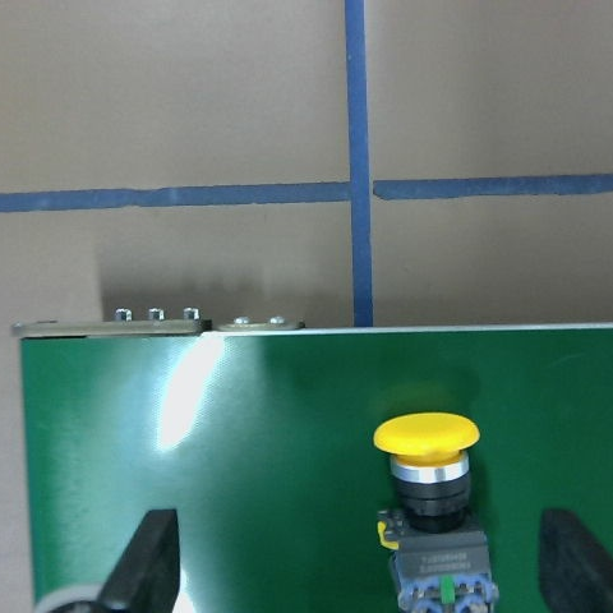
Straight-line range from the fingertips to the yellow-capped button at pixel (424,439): 3.1 inches.
